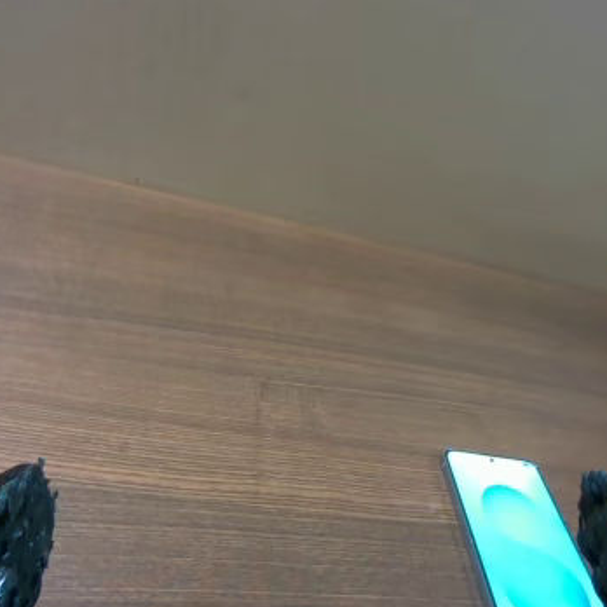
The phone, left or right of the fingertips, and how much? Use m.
Roughly 0.112m to the right for the phone.
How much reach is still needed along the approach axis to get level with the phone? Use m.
0.138m from the fingertips.
